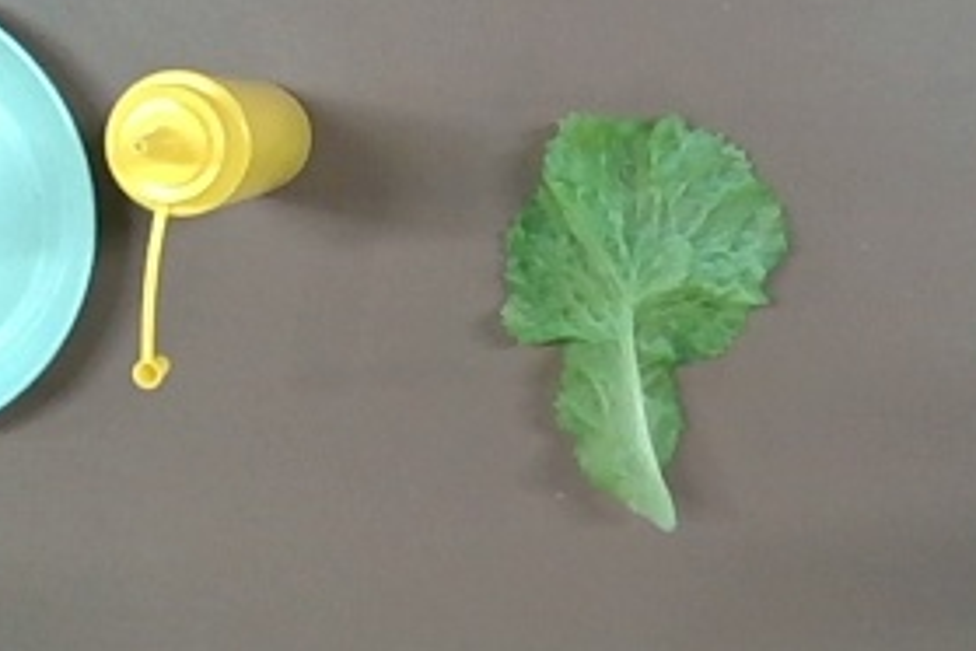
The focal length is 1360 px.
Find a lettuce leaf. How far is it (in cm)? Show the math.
Location: (648, 232)
Edge pixels: (569, 432), (695, 128)
Apparent size = √((695 − 569)² + (432 − 128)²) = 329 px
True size ≈ 14.0 cm
Depth = focal length × true size / apparent size = 1360 × 14.0 / 329 = 57.9 cm
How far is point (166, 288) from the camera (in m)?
0.590
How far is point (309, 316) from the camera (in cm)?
59.1
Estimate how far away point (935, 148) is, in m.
0.580
